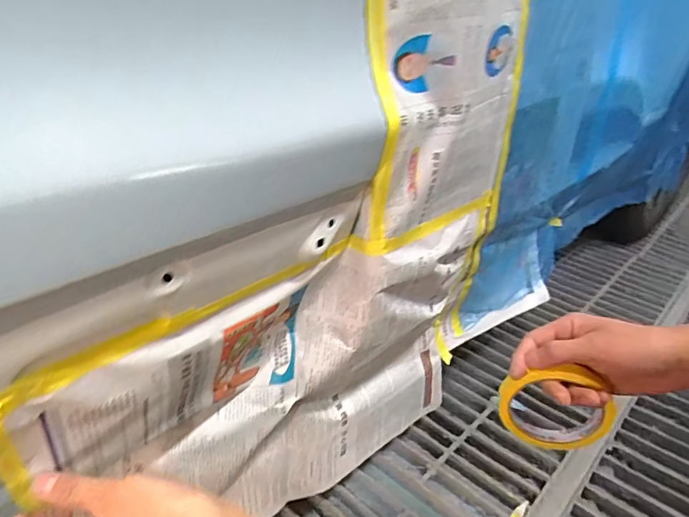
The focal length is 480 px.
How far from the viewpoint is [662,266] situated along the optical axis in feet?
4.831

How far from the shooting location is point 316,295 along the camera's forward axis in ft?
1.623

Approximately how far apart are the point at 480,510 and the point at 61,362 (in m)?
0.626

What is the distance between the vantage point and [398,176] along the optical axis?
434mm

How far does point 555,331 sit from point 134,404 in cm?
36.8

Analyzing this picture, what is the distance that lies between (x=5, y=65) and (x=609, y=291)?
1324 millimetres

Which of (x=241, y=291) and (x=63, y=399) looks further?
(x=241, y=291)

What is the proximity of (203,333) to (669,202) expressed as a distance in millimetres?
1826

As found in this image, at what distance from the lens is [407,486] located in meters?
0.736

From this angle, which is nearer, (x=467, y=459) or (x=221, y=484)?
(x=221, y=484)

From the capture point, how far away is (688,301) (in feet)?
4.650

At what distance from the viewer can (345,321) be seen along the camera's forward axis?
1.607ft

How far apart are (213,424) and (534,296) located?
570 mm

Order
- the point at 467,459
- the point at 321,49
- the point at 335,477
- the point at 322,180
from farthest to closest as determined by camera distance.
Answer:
the point at 467,459
the point at 335,477
the point at 321,49
the point at 322,180

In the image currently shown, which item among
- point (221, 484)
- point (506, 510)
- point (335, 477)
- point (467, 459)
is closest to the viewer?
point (221, 484)

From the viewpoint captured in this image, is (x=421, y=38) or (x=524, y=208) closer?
(x=421, y=38)

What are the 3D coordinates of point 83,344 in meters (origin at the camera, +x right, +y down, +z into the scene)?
(-0.166, 0.054, 0.296)

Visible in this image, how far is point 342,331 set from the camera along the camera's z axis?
1.627 feet

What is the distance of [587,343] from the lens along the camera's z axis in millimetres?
433

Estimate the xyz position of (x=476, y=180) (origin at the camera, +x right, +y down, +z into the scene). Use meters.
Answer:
(0.142, -0.085, 0.541)

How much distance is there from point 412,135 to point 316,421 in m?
0.344

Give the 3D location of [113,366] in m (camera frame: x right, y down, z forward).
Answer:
(-0.161, 0.075, 0.326)

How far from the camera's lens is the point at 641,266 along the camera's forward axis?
56.31 inches
